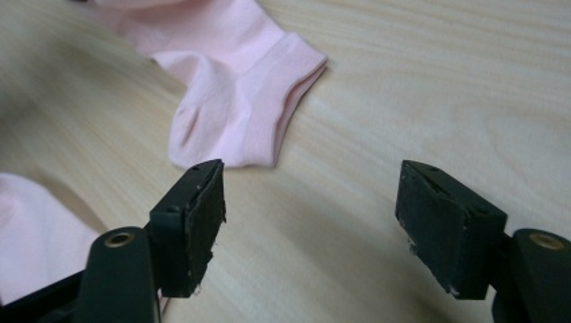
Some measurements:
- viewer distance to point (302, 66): 15.6cm.
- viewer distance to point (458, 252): 6.6cm.
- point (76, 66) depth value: 22.5cm.
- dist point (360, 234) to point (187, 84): 13.2cm.
